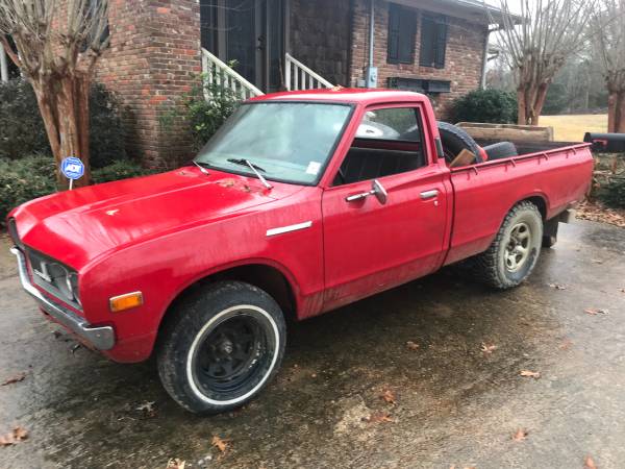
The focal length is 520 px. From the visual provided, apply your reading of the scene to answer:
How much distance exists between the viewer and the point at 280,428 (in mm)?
2832

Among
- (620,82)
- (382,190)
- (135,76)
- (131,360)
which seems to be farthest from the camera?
(620,82)

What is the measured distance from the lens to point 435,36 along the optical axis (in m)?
13.8

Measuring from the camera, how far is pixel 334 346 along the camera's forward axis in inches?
148

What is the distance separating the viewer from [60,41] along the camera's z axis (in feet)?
19.5

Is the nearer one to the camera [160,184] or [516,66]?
[160,184]

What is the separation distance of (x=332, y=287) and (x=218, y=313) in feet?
2.68

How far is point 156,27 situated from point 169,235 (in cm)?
596

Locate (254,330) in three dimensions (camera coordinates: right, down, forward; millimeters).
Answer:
(-338, 564, 3023)

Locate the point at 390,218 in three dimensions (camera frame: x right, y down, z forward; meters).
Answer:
(0.52, -0.11, 3.45)

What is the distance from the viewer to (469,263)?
4.71 metres

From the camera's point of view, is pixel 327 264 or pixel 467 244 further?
pixel 467 244

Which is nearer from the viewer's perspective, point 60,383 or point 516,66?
point 60,383

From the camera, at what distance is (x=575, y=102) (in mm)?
40938

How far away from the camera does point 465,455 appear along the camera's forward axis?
262cm

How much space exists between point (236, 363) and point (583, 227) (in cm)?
604

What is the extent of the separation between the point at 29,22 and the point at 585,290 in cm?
634

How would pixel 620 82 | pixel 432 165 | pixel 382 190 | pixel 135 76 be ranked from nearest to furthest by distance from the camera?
1. pixel 382 190
2. pixel 432 165
3. pixel 135 76
4. pixel 620 82

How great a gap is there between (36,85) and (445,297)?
5143mm

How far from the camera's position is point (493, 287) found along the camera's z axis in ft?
15.5

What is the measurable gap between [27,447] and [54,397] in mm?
456

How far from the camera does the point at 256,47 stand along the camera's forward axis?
10.9 metres

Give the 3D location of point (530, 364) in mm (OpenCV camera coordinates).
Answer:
(1491, 886, 3529)
